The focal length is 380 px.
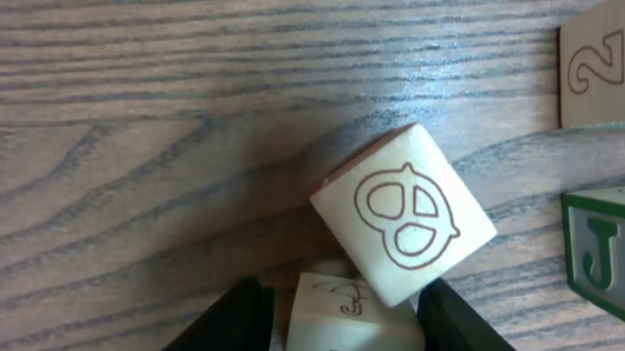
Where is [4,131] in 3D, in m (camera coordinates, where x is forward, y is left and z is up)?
(0.117, 0.091, 0.013)

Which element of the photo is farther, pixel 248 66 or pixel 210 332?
pixel 248 66

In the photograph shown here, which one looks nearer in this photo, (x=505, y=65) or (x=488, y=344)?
(x=488, y=344)

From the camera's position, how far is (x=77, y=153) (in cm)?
11.6

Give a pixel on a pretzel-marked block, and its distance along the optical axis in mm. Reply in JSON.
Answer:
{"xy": [402, 217], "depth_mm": 81}

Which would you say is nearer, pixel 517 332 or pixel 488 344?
pixel 488 344

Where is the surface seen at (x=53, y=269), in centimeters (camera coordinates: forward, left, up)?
(11.9, 7.7, -2.8)

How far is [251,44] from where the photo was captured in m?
0.111

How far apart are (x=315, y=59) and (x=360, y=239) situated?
2.20 inches

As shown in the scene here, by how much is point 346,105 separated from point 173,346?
7.4 cm

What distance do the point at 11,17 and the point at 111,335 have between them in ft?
0.324

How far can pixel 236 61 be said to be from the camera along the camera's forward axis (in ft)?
0.367

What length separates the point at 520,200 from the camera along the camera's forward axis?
109mm

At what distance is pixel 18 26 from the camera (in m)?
0.115

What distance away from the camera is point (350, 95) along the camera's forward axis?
0.110 meters

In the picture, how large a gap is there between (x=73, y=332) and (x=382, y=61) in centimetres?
12.2

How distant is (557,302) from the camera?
0.361ft

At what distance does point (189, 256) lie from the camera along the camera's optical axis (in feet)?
0.380
